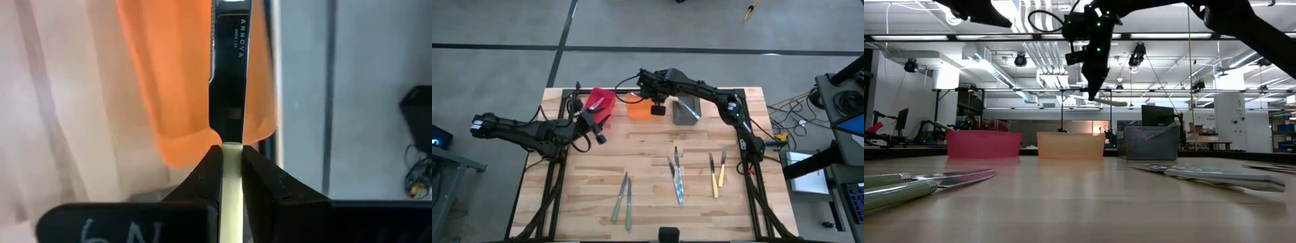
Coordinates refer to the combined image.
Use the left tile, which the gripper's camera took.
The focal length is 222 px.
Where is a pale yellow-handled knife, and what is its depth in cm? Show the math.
Pixel: (229, 88)
Endpoints: (209, 120), (243, 121)
Size in the image = √((243 − 209)² + (121 − 120)²) = 34 px
True size ≈ 1.5 cm
Depth = focal length × true size ÷ size in the image = 222 × 1.5 ÷ 34 = 9.8 cm
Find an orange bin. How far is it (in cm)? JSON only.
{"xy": [177, 80], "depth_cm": 25.9}
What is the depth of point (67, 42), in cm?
21.0
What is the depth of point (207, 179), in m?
0.07
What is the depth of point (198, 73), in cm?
26.6
